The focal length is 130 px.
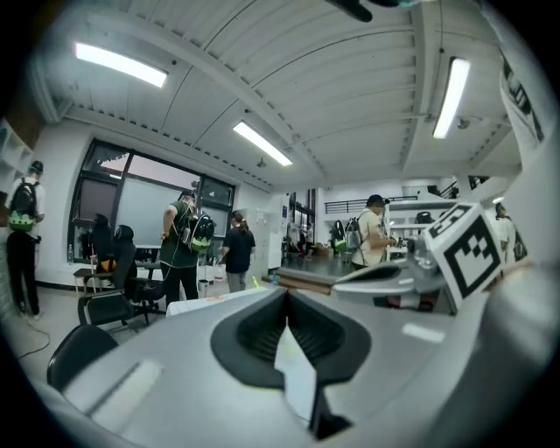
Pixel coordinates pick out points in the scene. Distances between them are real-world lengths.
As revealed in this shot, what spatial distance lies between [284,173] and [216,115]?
2195 millimetres

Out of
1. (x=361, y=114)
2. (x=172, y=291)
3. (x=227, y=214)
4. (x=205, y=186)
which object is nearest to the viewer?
(x=172, y=291)

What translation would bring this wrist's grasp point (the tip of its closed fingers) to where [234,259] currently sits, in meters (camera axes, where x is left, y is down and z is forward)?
(0.676, 0.431, 1.586)

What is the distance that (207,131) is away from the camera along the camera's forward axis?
6.067ft

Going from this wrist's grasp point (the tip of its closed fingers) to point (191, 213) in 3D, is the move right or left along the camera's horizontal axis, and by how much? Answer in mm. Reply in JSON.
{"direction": "left", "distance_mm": 1031}

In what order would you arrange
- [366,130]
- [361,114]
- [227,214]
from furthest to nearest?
[227,214] → [366,130] → [361,114]

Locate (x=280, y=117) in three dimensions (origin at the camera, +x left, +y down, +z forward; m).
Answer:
(0.043, -1.566, 1.635)

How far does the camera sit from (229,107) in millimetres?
1412

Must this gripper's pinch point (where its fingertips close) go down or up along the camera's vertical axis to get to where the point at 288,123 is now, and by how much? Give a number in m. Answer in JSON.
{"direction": "up", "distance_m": 1.614}

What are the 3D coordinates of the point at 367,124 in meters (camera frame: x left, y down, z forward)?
(-1.303, -1.533, 1.541)

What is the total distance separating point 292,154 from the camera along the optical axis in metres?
2.564

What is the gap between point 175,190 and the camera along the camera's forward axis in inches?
92.77

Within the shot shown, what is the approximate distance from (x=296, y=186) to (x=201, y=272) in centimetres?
330.1

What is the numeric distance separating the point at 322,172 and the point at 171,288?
351.2 centimetres

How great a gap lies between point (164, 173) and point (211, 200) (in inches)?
49.56

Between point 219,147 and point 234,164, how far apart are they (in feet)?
2.238

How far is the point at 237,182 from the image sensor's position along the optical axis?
3.396 metres

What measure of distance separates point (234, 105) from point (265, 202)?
298.1 centimetres

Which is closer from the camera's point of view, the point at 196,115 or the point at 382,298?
the point at 382,298

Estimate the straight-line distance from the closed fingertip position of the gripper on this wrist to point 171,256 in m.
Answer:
1.584

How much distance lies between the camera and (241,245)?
67.43 inches

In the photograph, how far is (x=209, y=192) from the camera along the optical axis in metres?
3.013

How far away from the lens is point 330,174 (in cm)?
326.6

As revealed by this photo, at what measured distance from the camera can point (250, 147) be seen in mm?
2378

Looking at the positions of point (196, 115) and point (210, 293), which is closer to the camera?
point (196, 115)

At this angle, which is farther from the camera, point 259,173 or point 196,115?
point 259,173

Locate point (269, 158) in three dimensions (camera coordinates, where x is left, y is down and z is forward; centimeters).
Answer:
(30.0, -146.4, 277.7)
